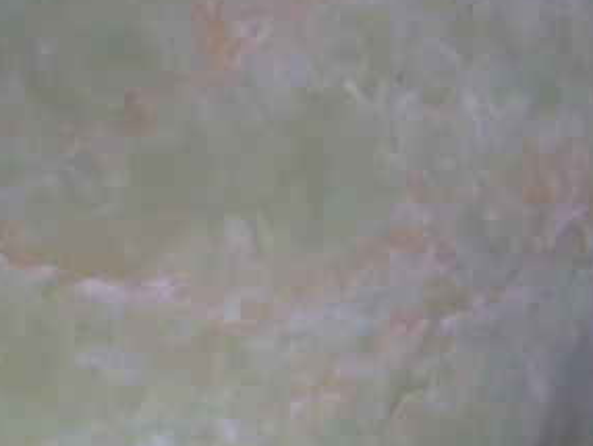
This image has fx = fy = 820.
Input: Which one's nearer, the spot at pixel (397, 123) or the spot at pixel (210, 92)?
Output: spot at pixel (210, 92)
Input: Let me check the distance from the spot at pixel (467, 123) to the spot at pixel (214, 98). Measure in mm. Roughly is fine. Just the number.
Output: 150
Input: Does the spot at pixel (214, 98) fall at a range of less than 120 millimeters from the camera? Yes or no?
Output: no
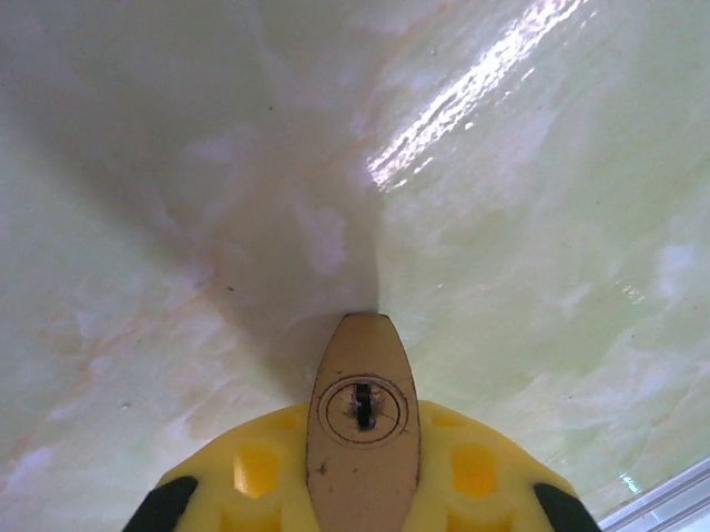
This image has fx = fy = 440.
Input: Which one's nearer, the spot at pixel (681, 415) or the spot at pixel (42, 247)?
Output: spot at pixel (42, 247)
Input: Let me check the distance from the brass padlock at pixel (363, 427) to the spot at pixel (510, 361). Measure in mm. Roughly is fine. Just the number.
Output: 57
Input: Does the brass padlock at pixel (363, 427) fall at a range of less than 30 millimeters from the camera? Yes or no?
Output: no
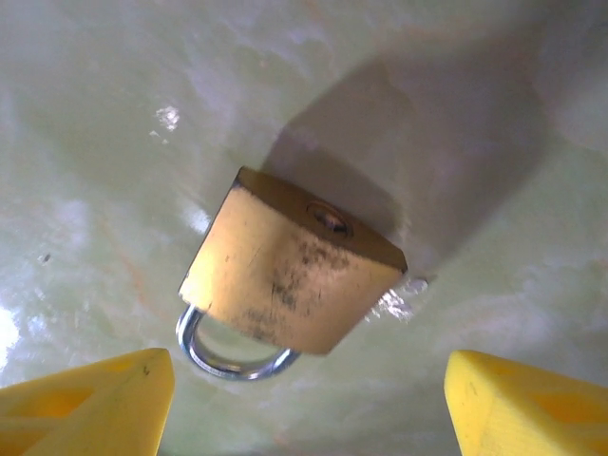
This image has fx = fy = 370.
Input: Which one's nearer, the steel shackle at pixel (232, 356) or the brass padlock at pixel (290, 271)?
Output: brass padlock
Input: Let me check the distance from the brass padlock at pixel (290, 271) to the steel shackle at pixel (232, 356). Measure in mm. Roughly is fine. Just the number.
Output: 63
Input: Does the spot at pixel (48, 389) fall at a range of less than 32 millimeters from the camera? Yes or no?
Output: no
